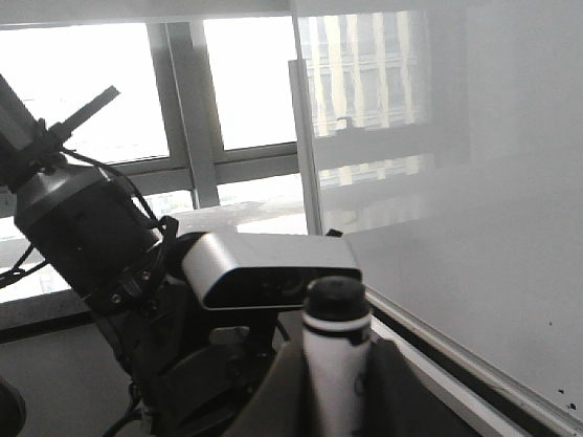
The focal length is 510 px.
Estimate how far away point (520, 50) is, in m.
0.329
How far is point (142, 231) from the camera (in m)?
0.301
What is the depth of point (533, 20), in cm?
31.4
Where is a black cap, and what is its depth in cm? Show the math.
Location: (336, 298)
Edges: (307, 298), (364, 298)
Apparent size = 364 - 307 = 57 px
Physical size ≈ 1.3 cm
Distance from the camera = focal length * physical size / apparent size = 510 * 1.3 / 57 = 11.6 cm
